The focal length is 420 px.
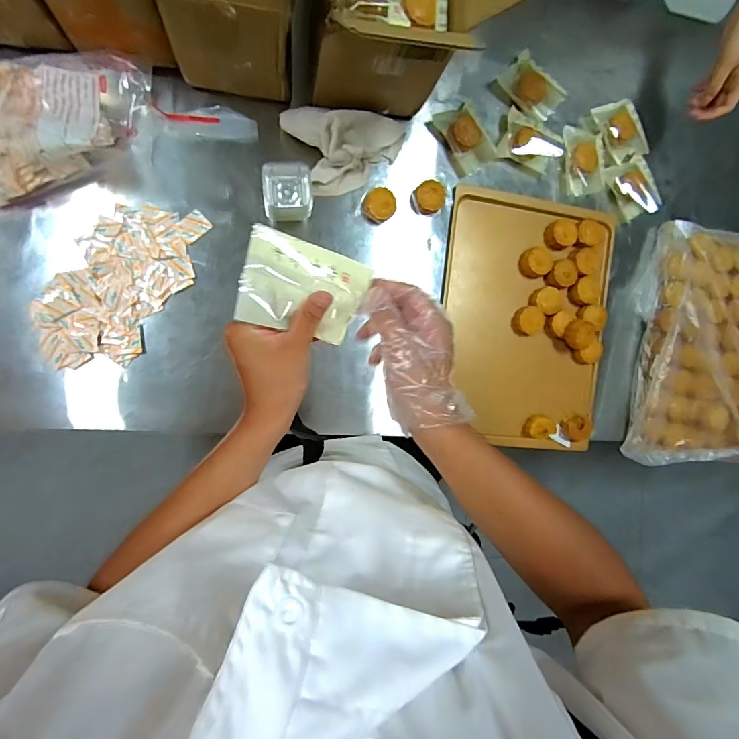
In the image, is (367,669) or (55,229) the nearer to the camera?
(367,669)

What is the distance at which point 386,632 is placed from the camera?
209 mm

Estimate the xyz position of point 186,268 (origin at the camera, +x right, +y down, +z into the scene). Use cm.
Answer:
(-27.4, -15.1, 62.6)

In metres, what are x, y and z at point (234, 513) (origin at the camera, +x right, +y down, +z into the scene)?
(-0.107, 0.114, 0.331)

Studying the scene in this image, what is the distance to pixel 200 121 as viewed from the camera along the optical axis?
61.6 cm

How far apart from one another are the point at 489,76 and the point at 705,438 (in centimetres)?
76.0

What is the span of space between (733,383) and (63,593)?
1045 mm

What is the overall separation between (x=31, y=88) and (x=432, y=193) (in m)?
0.554

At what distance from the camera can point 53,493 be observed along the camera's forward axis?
1354mm

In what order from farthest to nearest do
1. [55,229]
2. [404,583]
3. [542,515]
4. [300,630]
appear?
[55,229] > [542,515] > [404,583] > [300,630]

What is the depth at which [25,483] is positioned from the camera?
1316 millimetres

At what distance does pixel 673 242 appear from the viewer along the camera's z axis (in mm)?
770

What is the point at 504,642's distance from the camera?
24.1cm

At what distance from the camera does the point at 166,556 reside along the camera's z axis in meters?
0.280

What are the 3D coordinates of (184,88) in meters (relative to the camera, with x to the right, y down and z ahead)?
(-0.282, -0.426, 0.634)

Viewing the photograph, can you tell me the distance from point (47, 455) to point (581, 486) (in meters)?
1.867

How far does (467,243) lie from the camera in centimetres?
73.8

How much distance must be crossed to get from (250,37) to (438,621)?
63.3 centimetres

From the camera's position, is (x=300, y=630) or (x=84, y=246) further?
(x=84, y=246)

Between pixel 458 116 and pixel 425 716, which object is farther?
pixel 458 116

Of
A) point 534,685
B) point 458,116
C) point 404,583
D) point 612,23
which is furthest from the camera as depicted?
point 612,23

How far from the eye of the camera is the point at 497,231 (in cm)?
73.8

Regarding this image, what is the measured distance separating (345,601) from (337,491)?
6.98 inches
